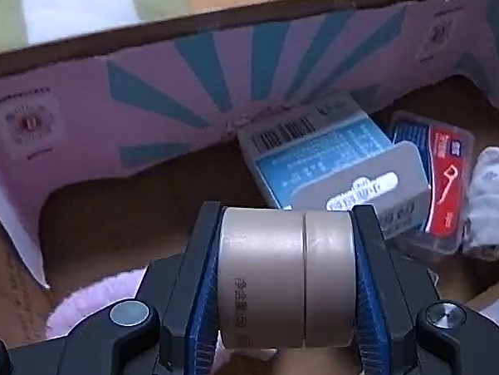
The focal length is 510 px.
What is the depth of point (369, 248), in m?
0.10
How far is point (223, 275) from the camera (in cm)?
10.4
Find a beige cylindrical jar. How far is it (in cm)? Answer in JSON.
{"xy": [285, 288], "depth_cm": 10.4}
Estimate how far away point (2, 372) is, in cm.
6.6
